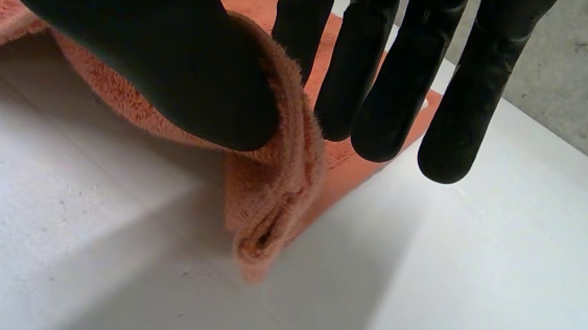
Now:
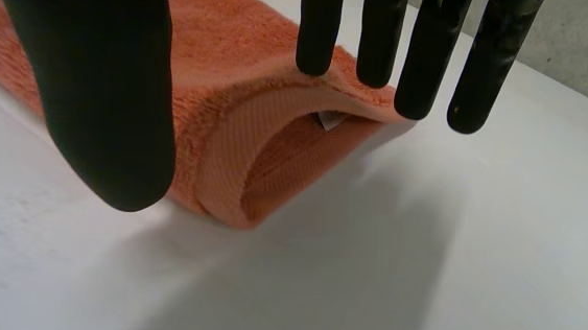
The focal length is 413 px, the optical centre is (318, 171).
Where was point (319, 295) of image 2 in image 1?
[317, 306]
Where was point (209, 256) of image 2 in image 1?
[224, 264]
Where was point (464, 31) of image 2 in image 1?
[447, 58]
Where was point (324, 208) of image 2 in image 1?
[322, 226]
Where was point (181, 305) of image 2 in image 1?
[200, 308]
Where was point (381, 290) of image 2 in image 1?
[370, 305]
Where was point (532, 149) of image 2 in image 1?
[503, 182]
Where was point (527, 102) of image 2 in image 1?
[502, 136]
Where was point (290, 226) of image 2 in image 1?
[293, 241]
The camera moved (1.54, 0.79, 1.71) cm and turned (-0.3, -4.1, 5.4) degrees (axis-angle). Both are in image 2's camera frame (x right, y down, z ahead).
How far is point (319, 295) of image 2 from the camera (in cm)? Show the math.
Match in image 1: (317, 306)
Lens distortion: small
Without the rotation = (317, 306) rotated by (0.3, 4.1, -5.4) degrees = (359, 302)
Disparity in x = 359 - 319 = 40 px
Pixels from centre = 359 - 318 = 41 px
Depth = (focal length × move right - pixels from centre × move ahead) / disparity = (413 × 1.54 - 41 × 1.71) / 40 = (636.02 - 70.11) / 40 = 565.91 / 40 = 14.1 cm
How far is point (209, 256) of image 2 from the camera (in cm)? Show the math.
Match in image 1: (224, 264)
Lens distortion: small
Without the rotation = (224, 264) rotated by (0.3, 4.1, -5.4) degrees = (264, 267)
Disparity in x = 264 - 209 = 55 px
Pixels from centre = 264 - 318 = -54 px
Depth = (focal length × move right - pixels from centre × move ahead) / disparity = (413 × 1.54 - (-54) × 1.71) / 55 = (636.02 - (-92.34)) / 55 = 728.36 / 55 = 13.2 cm
